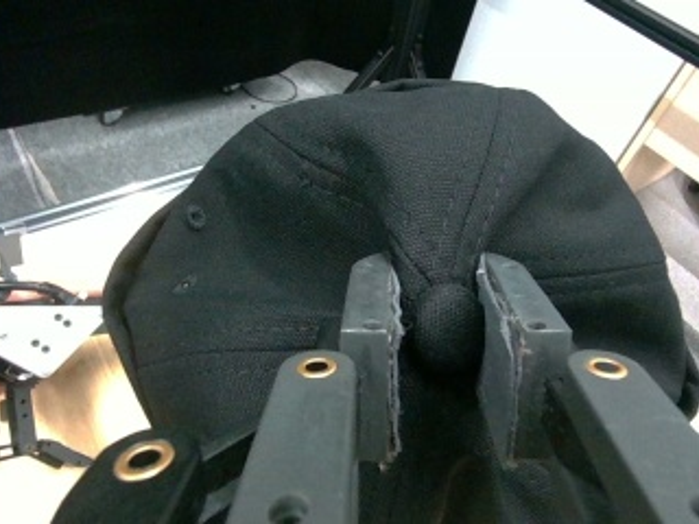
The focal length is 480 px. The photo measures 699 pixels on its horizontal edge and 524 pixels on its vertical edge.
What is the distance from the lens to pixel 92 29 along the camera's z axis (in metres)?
1.352

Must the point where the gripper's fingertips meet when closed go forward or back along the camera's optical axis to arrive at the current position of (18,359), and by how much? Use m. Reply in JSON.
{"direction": "forward", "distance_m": 0.214}

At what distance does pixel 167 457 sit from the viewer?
0.060m

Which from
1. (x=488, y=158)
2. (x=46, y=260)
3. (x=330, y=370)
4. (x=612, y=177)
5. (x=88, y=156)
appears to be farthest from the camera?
(x=88, y=156)

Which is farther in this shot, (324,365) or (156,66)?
(156,66)

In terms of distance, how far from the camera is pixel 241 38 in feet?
5.282

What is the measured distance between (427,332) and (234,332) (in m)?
0.061

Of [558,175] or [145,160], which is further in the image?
[145,160]

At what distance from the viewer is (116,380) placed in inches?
17.49

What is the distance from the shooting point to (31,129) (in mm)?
1561

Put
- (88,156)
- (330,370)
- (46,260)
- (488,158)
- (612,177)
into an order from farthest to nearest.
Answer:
(88,156)
(46,260)
(612,177)
(488,158)
(330,370)

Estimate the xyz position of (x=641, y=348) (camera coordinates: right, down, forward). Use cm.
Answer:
(8.5, 2.5, 13.0)

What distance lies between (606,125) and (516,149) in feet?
4.864

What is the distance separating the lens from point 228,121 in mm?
1715

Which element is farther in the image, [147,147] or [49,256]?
[147,147]

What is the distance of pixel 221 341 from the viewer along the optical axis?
13.6 cm

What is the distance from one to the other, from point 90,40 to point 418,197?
1566 mm

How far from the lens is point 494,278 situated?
0.093 meters

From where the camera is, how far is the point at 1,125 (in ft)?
4.692

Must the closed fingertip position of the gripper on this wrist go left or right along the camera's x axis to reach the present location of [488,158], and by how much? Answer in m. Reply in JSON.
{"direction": "right", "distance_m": 0.019}

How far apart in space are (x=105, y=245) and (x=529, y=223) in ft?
1.704

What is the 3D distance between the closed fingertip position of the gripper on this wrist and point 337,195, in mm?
44

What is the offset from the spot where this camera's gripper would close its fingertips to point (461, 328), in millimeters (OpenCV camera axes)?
(4, 7, -14)

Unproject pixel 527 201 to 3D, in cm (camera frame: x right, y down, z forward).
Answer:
(5.0, -1.7, 12.9)

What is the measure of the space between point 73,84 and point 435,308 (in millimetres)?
1654

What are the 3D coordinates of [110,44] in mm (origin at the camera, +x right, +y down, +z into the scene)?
(-673, -617, 1409)

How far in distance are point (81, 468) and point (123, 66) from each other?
1.388 metres
